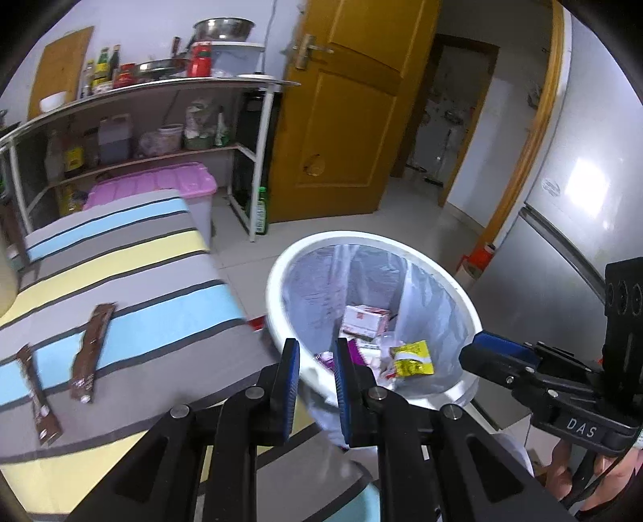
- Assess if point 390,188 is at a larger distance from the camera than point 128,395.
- yes
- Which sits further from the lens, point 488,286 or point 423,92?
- point 423,92
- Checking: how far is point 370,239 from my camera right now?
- 33.0 centimetres
